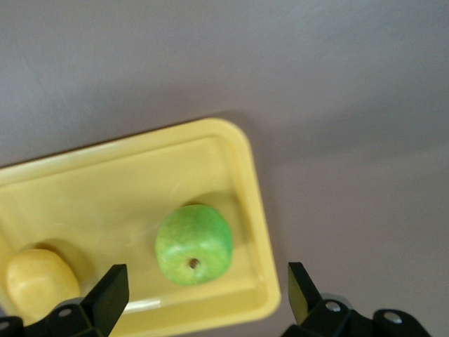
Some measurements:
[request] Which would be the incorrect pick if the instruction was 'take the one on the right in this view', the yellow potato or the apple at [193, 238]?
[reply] the yellow potato
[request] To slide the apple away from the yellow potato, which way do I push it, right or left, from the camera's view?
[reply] right
